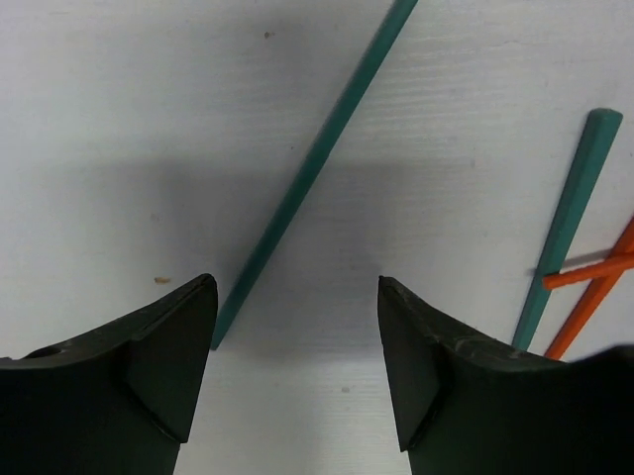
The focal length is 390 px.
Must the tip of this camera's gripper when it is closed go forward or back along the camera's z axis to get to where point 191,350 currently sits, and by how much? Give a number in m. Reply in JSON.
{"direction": "back", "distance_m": 0.032}

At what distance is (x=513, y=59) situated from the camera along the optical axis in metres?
0.112

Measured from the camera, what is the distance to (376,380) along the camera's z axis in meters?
0.192

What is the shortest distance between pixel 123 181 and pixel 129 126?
0.81 inches

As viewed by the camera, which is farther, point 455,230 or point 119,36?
point 455,230

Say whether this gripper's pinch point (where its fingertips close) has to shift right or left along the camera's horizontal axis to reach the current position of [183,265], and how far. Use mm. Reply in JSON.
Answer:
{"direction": "left", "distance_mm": 45}

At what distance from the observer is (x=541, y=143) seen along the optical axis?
12.5 centimetres

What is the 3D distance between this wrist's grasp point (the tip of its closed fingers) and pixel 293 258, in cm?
1.0

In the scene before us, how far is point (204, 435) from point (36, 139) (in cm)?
17.7

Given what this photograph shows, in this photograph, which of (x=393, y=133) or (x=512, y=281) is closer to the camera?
(x=393, y=133)

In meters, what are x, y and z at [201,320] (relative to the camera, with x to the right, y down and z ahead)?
(-0.036, 0.026, 0.128)

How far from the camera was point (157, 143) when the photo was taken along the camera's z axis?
127 millimetres

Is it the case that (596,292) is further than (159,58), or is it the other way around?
(596,292)

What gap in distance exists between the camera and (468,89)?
0.116 metres

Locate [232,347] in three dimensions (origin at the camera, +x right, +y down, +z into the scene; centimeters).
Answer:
(-3.6, 4.9, 18.0)

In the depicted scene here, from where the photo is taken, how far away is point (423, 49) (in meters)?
0.111

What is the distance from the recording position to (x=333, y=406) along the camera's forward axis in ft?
0.672

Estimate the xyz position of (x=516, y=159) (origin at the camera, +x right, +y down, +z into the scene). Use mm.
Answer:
(69, -27, 128)

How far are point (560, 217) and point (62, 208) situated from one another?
0.179 m

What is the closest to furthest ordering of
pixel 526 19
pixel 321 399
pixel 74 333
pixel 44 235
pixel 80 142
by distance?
pixel 526 19
pixel 80 142
pixel 44 235
pixel 74 333
pixel 321 399

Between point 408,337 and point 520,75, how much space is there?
84 mm

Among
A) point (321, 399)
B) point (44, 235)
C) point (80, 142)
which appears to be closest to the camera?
point (80, 142)

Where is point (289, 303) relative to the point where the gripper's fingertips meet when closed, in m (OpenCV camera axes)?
(-0.003, 0.009, 0.015)

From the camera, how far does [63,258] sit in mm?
153

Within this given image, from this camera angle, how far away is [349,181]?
13.3cm

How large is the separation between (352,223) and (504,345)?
7.2cm

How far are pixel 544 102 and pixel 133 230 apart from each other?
0.146 meters
